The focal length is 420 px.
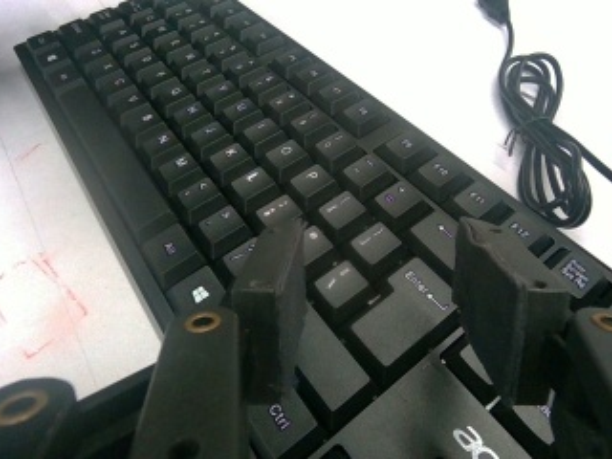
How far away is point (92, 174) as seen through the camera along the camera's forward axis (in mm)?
188

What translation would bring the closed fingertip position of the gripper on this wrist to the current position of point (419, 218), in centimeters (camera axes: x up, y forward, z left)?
(1.0, 3.7, -2.2)

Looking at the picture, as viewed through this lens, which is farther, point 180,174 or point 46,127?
point 46,127

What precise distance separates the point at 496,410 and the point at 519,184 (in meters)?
0.11

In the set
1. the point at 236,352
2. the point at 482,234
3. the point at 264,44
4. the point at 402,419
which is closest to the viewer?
the point at 236,352

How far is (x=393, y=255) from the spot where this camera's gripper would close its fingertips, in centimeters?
3.0

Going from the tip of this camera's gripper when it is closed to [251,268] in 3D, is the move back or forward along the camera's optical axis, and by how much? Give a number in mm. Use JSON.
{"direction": "back", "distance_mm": 32}

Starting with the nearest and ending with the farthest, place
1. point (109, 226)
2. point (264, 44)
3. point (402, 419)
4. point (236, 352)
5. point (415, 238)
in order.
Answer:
point (236, 352) → point (402, 419) → point (415, 238) → point (109, 226) → point (264, 44)

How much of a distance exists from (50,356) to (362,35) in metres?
0.24

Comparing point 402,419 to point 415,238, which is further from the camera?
point 415,238

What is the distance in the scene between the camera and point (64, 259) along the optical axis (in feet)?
0.59

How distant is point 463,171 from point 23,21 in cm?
32.7

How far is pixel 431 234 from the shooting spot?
14.1 centimetres

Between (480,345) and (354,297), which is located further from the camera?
(354,297)

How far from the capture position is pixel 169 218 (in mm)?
163

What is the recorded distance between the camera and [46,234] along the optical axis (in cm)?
19.0

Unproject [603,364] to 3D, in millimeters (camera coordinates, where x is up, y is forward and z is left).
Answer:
(-19, 55, -42)

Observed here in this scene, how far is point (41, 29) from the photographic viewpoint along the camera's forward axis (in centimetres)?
30.3

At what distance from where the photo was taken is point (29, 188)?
0.685ft

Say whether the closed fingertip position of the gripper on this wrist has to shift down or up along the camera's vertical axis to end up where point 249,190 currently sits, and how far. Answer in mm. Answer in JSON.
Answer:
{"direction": "up", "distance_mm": 22}

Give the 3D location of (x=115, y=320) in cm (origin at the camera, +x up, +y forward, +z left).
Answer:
(-3.4, 16.1, 7.0)

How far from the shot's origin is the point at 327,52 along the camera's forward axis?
0.26 metres

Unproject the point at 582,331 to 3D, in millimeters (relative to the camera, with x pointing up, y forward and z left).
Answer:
(-16, 61, -43)

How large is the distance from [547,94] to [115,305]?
0.730ft

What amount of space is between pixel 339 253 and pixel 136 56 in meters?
0.17

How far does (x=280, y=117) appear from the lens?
0.622 feet

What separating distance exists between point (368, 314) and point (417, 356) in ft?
0.06
